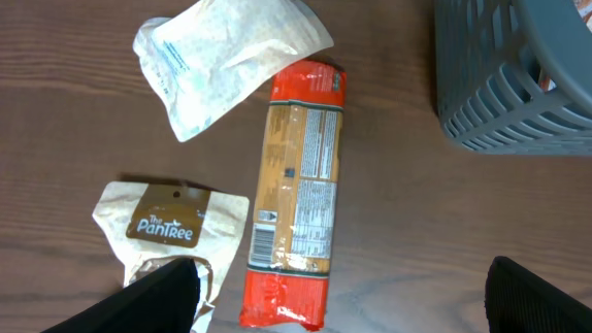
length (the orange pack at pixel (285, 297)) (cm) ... 28.0
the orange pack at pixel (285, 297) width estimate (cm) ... 8.3
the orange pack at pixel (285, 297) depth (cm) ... 34.1
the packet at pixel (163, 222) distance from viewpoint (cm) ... 34.8
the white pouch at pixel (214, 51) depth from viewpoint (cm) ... 37.2
